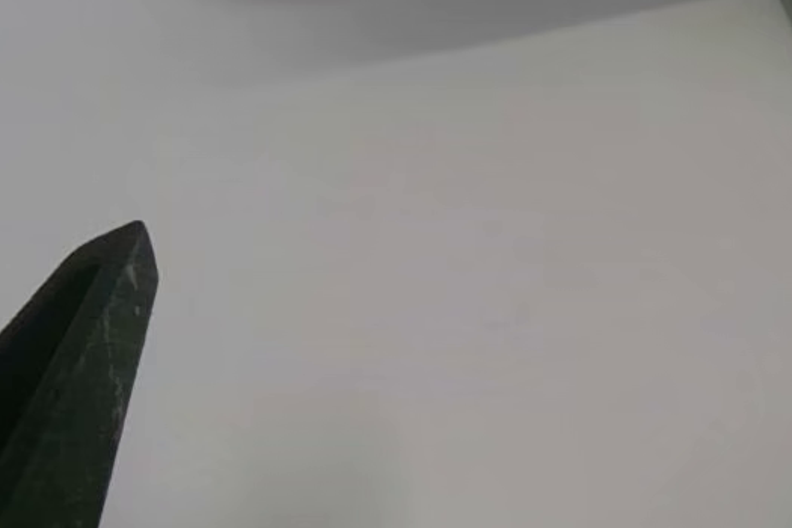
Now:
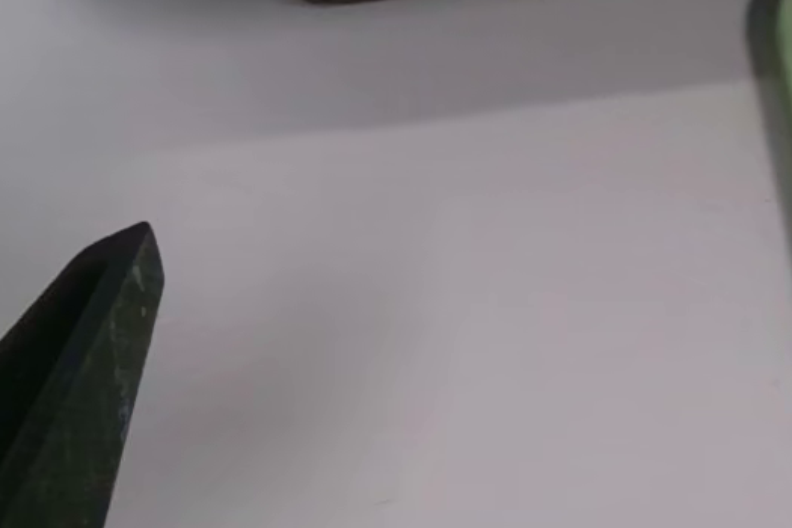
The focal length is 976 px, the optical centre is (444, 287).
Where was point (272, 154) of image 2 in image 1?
[380, 75]
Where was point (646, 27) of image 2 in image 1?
out of view
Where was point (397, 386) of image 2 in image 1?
[509, 231]
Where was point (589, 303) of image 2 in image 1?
[665, 154]
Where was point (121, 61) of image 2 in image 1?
[245, 23]
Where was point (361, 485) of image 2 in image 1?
[487, 310]
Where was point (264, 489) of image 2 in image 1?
[401, 322]
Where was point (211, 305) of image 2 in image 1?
[339, 188]
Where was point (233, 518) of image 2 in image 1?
[374, 348]
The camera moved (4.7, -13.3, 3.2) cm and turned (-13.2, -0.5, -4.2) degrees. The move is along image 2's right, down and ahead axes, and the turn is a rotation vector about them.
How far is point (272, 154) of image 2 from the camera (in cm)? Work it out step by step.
In image 1: (380, 75)
Lens distortion: small
Without the rotation = (380, 75) rotated by (13.2, 0.5, 4.2) degrees = (409, -182)
Disparity in y = -182 - 154 = -336 px
Pixels from centre = -182 - 287 = -469 px
Depth = (focal length * move down - pixels from centre * move ahead) / disparity = (976 * (-13.3) - (-469) * 3.2) / (-336) = (-12980.8 - (-1500.8)) / (-336) = -11480 / (-336) = 34.2 cm
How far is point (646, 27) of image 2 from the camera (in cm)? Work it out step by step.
In image 1: out of view, so can't triangulate
Depth by eye ≈ 34.1 cm
